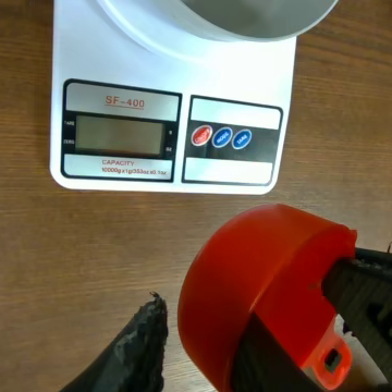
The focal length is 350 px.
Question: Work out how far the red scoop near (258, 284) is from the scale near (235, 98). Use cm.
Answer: approx. 17.1 cm

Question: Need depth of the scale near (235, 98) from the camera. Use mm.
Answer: approx. 230 mm

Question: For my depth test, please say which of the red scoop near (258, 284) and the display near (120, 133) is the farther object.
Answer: the display

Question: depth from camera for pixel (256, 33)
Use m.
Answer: approx. 0.172 m

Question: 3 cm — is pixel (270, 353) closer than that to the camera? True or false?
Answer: false

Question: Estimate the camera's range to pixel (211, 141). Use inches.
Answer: approx. 9.1 in

